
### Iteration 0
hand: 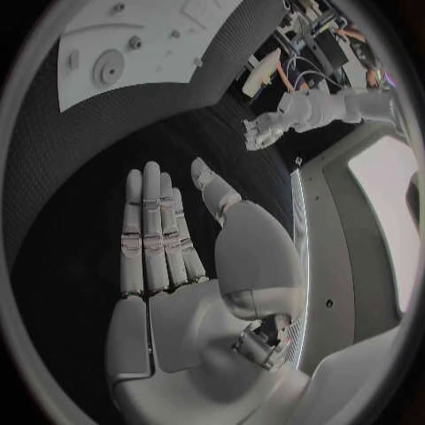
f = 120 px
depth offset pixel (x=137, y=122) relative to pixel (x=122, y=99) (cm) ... 9.9
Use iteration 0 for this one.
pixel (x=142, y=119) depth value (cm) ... 28.7

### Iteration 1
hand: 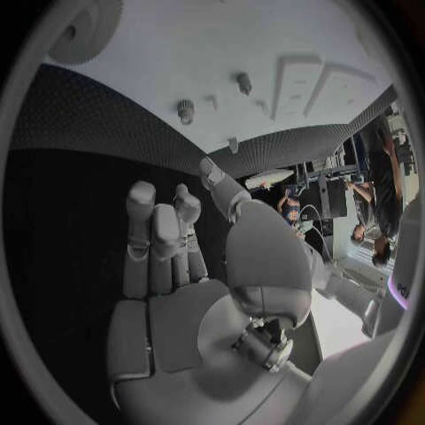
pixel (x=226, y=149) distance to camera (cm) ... 29.5
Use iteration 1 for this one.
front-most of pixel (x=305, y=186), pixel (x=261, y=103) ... pixel (x=261, y=103)
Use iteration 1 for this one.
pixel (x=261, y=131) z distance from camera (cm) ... 21.6

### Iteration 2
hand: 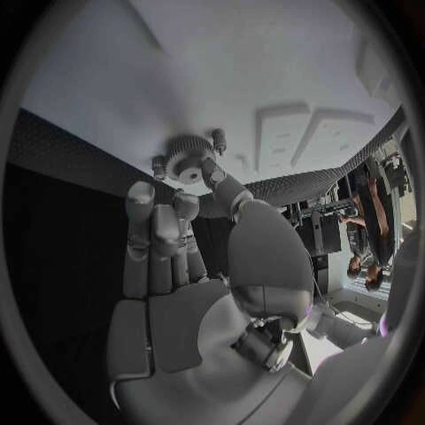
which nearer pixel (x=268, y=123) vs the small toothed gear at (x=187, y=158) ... pixel (x=268, y=123)
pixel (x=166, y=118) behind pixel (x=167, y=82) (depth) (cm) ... 2.7
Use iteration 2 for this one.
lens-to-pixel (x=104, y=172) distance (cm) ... 13.3
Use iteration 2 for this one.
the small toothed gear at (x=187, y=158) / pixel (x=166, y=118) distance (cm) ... 4.0
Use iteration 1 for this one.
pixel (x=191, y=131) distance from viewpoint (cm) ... 18.7
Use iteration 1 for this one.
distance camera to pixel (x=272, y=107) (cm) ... 14.2
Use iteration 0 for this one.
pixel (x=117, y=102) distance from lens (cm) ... 17.4
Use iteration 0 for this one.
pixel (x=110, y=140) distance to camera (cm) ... 23.1
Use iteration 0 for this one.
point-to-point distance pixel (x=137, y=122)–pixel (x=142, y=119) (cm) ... 2.0
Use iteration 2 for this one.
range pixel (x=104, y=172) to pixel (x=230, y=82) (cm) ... 18.5
